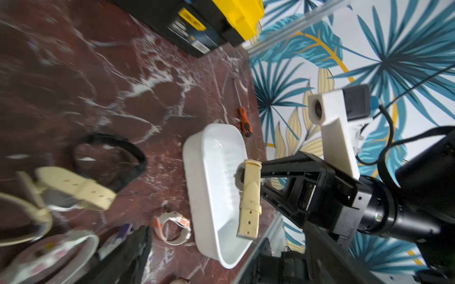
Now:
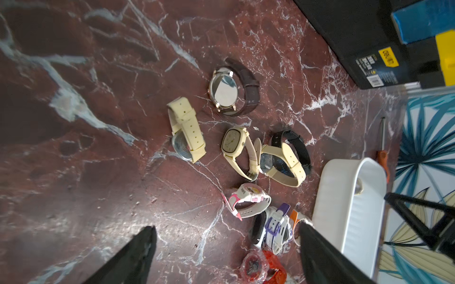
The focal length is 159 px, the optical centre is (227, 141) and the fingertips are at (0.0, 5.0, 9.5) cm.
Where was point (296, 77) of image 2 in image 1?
[84, 61]
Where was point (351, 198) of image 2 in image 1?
[206, 174]
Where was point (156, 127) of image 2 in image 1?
out of view
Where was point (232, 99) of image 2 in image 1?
out of view
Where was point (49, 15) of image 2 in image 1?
out of view
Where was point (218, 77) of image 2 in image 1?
out of view
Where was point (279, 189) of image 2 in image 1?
[124, 207]
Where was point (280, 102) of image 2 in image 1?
[65, 101]
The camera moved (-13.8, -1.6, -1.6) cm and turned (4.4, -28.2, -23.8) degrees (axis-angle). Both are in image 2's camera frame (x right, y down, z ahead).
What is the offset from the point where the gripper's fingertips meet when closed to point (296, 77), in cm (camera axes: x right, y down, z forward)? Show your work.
In image 1: (84, 61)
Lens distortion: small
Corrected for the turn = (84, 61) rotated by (-4.4, 28.2, 23.8) degrees = (218, 65)
Shift in x = 218 − 296 = -78 px
Pixels from centre = 218 − 227 = -9 px
Depth = (focal length × move right − pixels from centre × move ahead) ÷ shift = (159 × (-13.8) − (-9) × (-1.6)) ÷ (-78) = (-2194.2 − 14.4) ÷ (-78) = -2208.6 ÷ (-78) = 28.3 cm
Right of the camera ≈ 12.3 cm
Down from the camera ≈ -10.6 cm
Offset = (right, down, depth) − fingertips = (12.3, -10.6, 28.3) − (0.0, 5.0, 9.5) = (12.3, -15.6, 18.8) cm
Between the fingers? no
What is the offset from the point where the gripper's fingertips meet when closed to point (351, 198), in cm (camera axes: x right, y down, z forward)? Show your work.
In image 1: (206, 174)
Lens distortion: small
Corrected for the turn = (206, 174) rotated by (-4.4, 28.2, 23.8) degrees = (269, 193)
Shift in x = 269 − 351 = -82 px
Pixels from centre = 269 − 227 = 42 px
Depth = (focal length × move right − pixels from centre × move ahead) ÷ shift = (159 × (-13.8) − 42 × (-1.6)) ÷ (-82) = (-2194.2 − (-67.2)) ÷ (-82) = -2127 ÷ (-82) = 25.9 cm
Right of the camera ≈ 20.3 cm
Down from the camera ≈ 8.8 cm
Offset = (right, down, depth) − fingertips = (20.3, 8.8, 25.9) − (0.0, 5.0, 9.5) = (20.3, 3.8, 16.4) cm
Between the fingers? no
